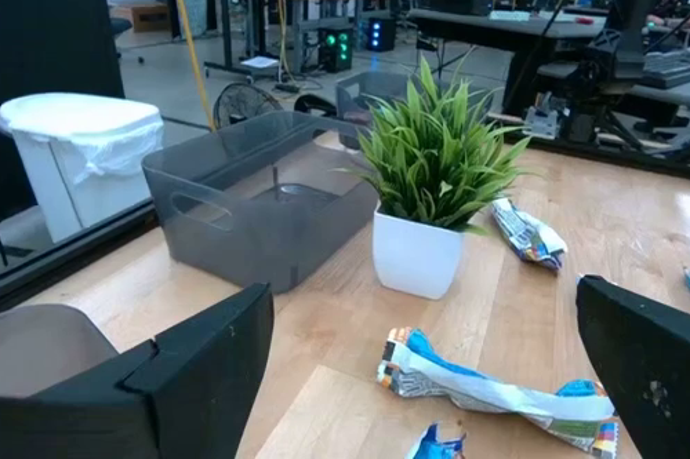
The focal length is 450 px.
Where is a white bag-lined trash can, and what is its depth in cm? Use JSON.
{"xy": [87, 135], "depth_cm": 124.7}
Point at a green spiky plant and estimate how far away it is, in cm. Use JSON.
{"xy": [442, 163], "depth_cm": 28.8}
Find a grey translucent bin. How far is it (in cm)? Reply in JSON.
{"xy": [261, 210], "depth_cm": 29.3}
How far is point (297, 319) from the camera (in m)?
0.313
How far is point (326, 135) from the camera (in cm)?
48.2
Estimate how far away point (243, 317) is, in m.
0.088
